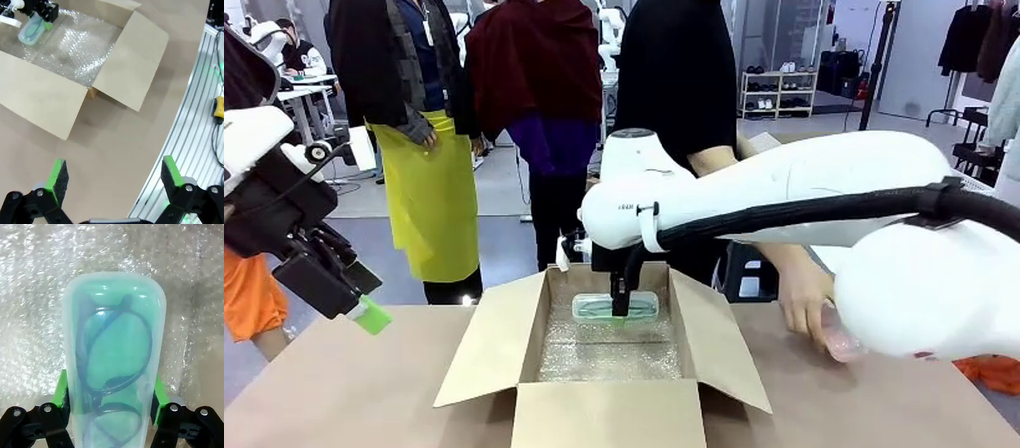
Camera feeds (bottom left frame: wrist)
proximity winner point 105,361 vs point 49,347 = point 105,361
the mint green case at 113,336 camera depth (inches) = 4.4
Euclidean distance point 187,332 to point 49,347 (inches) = 5.4
